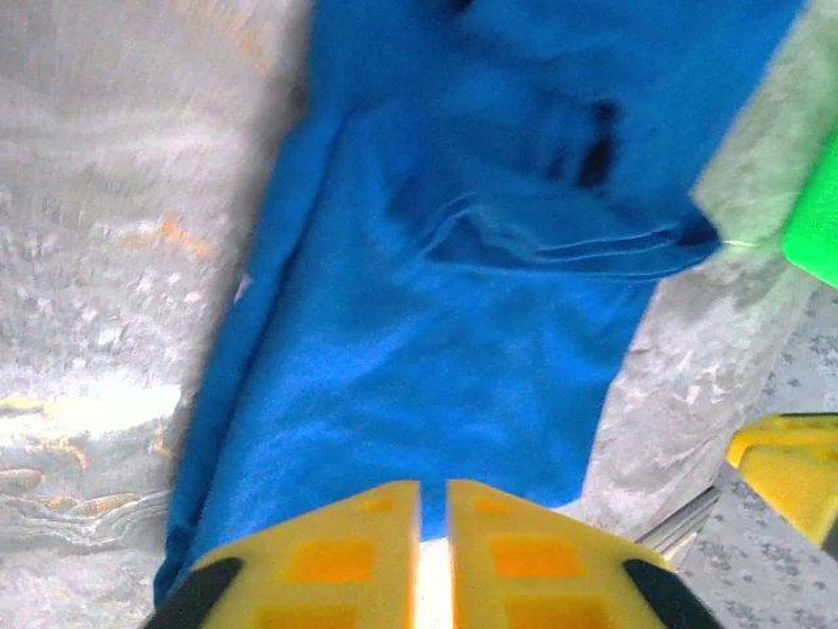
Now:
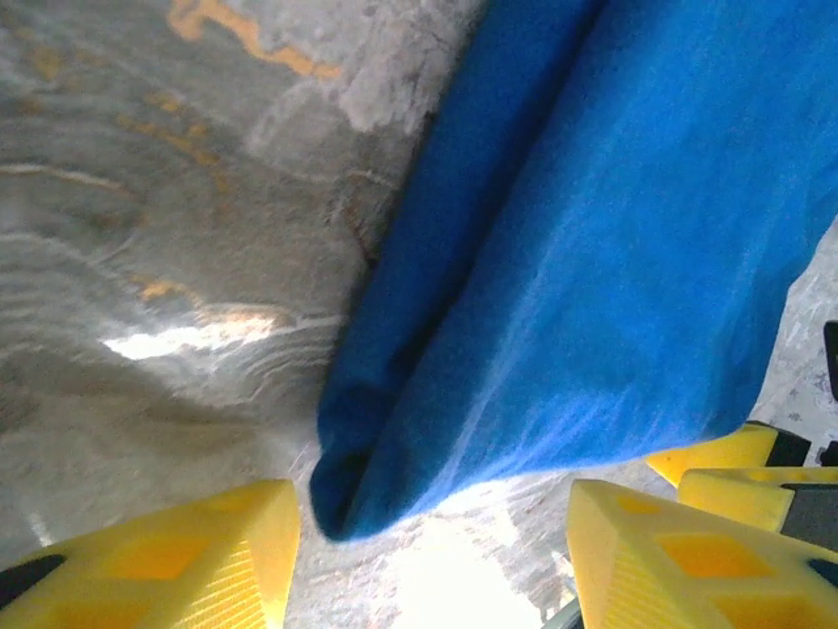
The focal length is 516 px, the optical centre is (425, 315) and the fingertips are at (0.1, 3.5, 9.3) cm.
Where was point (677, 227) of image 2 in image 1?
[412, 401]
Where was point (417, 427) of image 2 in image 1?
[198, 550]
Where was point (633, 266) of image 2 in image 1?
[374, 431]
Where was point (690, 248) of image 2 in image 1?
[433, 406]
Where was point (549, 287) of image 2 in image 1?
[278, 471]
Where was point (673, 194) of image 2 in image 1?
[393, 389]
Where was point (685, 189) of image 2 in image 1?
[402, 384]
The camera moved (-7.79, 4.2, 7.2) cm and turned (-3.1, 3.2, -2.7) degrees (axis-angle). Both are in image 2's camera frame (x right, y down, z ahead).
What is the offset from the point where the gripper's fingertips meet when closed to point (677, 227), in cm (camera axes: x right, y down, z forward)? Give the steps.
In image 1: (412, 401)
Lens distortion: small
Without the rotation = (412, 401) rotated by (3.1, -3.2, 2.7) degrees = (380, 371)
Disparity in x = 380 - 677 = -297 px
Pixels from centre = 380 - 425 = -45 px
Depth = (focal length × move right - pixels from centre × move ahead) / disparity = (516 × (-7.79) - (-45) × 7.2) / (-297) = (-4019.64 - (-324)) / (-297) = -3695.64 / (-297) = 12.4 cm
Right of the camera = (x - centre x) × depth / focal length = (677 - 425) × 12.4 / 516 = 6.1 cm
Down from the camera = (y - centre y) × depth / focal length = (227 - 315) × 12.4 / 516 = -2.1 cm
From the fingertips = (right, down, depth) - fingertips = (6.1, -2.1, 12.4) - (0.1, 3.5, 9.3) = (6.0, -5.6, 3.1) cm
If I closed now, would that point be between the fingertips? no
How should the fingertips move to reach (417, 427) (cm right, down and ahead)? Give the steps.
In image 1: (198, 550)
Lens distortion: small
Without the rotation = (198, 550) rotated by (3.1, -3.2, 2.7) degrees = (158, 511)
Disparity in x = 158 - 417 = -259 px
Pixels from centre = 158 - 425 = -267 px
Depth = (focal length × move right - pixels from centre × move ahead) / disparity = (516 × (-7.79) - (-267) × 7.2) / (-259) = (-4019.64 - (-1922.4)) / (-259) = -2097.24 / (-259) = 8.1 cm
Right of the camera = (x - centre x) × depth / focal length = (417 - 425) × 8.1 / 516 = -0.1 cm
Down from the camera = (y - centre y) × depth / focal length = (427 - 315) × 8.1 / 516 = 1.8 cm
From the fingertips = (right, down, depth) - fingertips = (-0.1, 1.8, 8.1) - (0.1, 3.5, 9.3) = (-0.2, -1.7, -1.2) cm
If I closed now, would that point be between the fingertips? no
